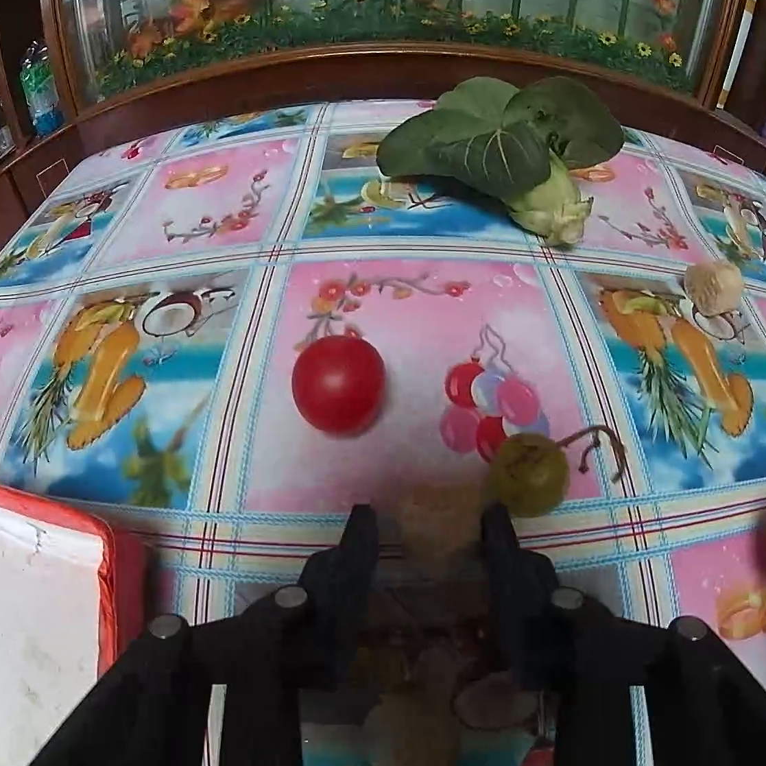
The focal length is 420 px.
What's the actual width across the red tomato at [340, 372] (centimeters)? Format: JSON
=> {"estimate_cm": 2.9}
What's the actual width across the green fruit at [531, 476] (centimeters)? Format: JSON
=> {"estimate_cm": 2.5}
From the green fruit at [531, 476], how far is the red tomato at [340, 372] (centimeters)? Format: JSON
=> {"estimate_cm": 6.6}
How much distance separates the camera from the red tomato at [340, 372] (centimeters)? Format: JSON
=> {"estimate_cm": 12.6}
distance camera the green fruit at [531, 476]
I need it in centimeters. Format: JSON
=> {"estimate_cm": 12.3}
